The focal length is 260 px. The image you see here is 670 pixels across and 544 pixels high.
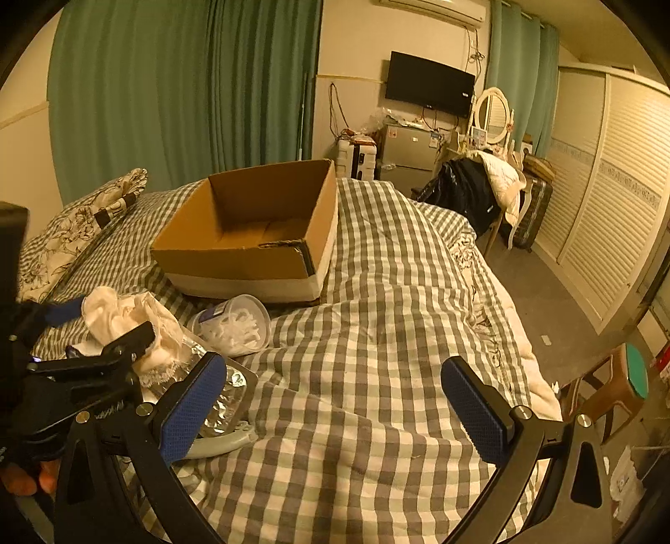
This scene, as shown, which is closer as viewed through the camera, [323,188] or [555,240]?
[323,188]

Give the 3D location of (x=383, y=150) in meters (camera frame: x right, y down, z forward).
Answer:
(0.340, -0.915, 1.635)

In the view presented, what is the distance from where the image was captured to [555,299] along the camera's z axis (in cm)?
144.6

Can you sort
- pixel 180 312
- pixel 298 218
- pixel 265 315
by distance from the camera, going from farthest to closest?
pixel 298 218 → pixel 180 312 → pixel 265 315

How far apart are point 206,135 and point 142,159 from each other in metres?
0.938

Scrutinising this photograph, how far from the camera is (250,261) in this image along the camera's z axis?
25.5cm

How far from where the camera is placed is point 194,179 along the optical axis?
1.734 meters

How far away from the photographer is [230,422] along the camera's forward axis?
15.4 cm

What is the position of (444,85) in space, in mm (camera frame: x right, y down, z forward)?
(881, -1580, 1504)

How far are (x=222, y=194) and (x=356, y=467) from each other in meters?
0.434

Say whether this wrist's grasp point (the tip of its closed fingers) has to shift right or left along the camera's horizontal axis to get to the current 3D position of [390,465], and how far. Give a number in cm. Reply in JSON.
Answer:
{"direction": "right", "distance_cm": 3.4}

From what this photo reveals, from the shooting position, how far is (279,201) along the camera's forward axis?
1.338ft

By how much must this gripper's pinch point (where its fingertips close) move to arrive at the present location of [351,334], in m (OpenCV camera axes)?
(0.015, 0.016, 0.113)

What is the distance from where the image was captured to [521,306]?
1.383m

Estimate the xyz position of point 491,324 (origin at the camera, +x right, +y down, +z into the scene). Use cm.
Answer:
(25.2, 7.1, 35.7)

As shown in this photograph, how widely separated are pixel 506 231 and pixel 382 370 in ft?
8.032

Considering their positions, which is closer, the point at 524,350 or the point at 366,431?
the point at 366,431

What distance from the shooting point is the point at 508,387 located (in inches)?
10.90

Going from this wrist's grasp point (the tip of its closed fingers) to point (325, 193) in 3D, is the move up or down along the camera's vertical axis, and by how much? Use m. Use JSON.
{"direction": "up", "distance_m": 0.143}

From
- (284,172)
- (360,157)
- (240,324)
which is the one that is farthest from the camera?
(360,157)

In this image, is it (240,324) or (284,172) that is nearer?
(240,324)

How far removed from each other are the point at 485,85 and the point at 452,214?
6.738 ft

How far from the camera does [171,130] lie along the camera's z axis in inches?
49.76

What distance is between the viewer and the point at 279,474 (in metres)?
0.120

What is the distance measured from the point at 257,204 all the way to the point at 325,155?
6.107 ft

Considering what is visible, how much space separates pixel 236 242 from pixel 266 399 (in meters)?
0.307

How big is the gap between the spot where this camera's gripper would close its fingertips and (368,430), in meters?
0.070
